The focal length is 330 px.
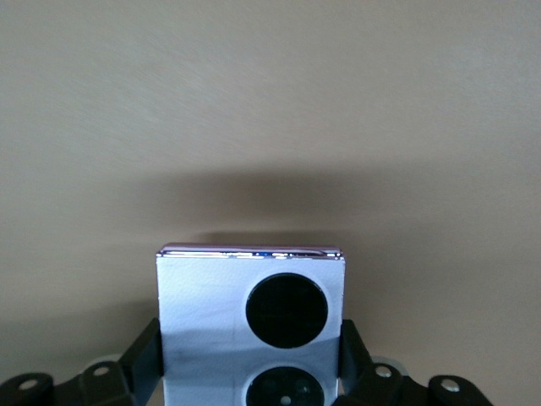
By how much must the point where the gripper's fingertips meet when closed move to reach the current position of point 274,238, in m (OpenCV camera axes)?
(0.011, -0.044, 0.022)

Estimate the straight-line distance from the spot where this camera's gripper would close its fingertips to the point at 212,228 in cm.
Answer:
5.8

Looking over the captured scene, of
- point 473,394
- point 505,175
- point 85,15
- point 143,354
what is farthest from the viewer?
point 505,175

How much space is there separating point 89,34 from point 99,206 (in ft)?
0.278

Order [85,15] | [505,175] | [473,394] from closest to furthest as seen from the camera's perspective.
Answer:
[473,394] → [85,15] → [505,175]

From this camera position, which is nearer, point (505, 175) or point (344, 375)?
point (344, 375)

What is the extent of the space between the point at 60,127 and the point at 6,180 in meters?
0.039

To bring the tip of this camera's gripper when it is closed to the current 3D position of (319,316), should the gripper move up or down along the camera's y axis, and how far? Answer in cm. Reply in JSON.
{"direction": "up", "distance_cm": 1.9}

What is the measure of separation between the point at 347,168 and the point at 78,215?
14.8 centimetres

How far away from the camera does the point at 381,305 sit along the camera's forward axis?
20.2 cm

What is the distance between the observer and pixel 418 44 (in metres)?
0.175

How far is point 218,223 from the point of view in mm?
181

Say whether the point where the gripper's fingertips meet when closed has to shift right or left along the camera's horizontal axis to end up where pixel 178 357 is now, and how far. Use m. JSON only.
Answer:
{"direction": "left", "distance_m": 0.028}

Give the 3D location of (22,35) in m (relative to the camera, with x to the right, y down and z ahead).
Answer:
(-0.118, -0.081, 0.154)

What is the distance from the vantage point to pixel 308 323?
12.9 cm

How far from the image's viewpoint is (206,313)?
0.130 metres

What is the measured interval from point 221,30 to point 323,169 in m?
0.089

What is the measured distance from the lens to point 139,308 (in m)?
0.185

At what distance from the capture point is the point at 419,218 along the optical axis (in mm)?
194

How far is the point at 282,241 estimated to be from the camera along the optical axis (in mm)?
187

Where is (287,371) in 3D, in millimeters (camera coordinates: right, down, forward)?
(6, 66, 131)

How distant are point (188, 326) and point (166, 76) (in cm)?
12.0

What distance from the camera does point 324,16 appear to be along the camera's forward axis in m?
0.168

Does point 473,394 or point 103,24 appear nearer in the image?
point 473,394

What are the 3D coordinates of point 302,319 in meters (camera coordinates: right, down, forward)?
(0.011, 0.044, 0.129)

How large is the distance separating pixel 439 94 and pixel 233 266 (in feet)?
0.486

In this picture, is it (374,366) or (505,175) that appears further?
(505,175)
